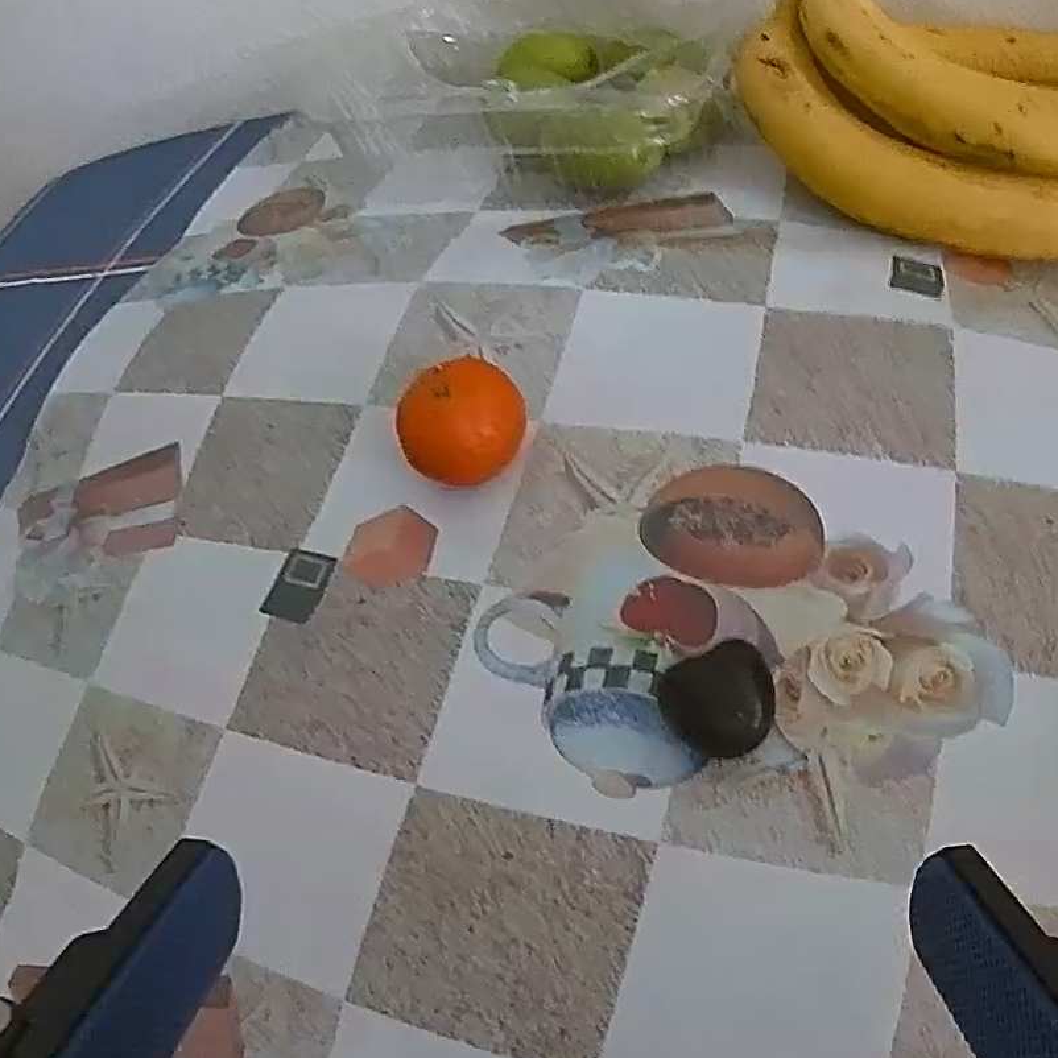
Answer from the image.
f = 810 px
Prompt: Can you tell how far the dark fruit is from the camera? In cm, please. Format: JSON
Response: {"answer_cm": 18.7}

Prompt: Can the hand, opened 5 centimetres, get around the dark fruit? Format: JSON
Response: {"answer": true}

